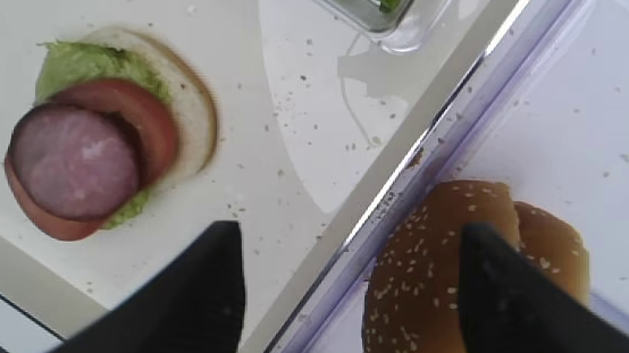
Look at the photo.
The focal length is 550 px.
The true width of the meat patty at pixel [73, 158] is 59 millimeters.
Comparing how far the sesame bun at pixel [552, 245] and the tomato slice at pixel [111, 95] are from the camera, the farther is the tomato slice.
Relative to the camera, the meat patty at pixel [73, 158] sits at a depth of 251 millimeters.
